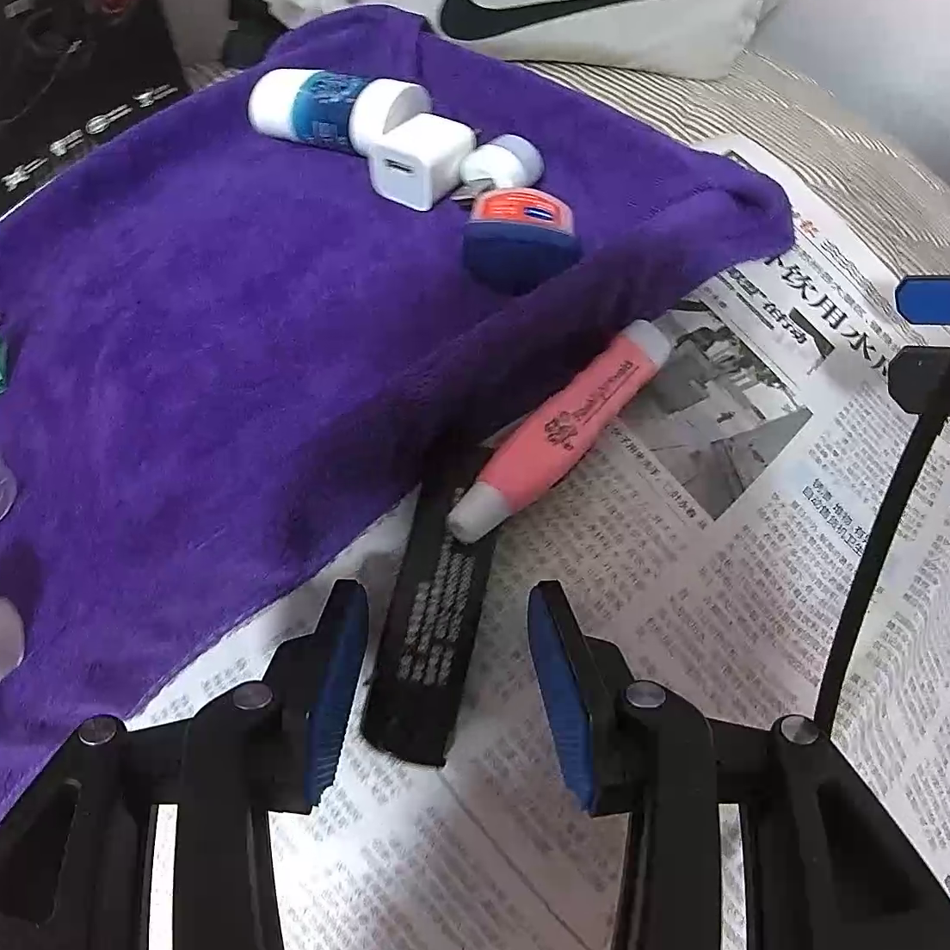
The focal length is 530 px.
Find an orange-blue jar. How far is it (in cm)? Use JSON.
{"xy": [521, 230], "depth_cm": 14.5}
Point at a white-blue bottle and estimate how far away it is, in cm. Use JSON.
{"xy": [317, 109], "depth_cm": 17.6}
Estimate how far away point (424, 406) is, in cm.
11.3
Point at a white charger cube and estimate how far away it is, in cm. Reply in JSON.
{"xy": [417, 160], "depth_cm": 16.1}
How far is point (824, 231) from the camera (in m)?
0.181
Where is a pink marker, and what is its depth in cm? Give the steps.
Position in the image: (559, 430)
Edge pixels: (535, 410), (583, 458)
Apparent span = √((583 - 535)² + (458 - 410)²) = 68 px
Physical span ≈ 1.6 cm
Distance from the camera = focal length × physical span / apparent span = 530 × 1.6 / 68 = 12.5 cm
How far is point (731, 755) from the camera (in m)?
0.066
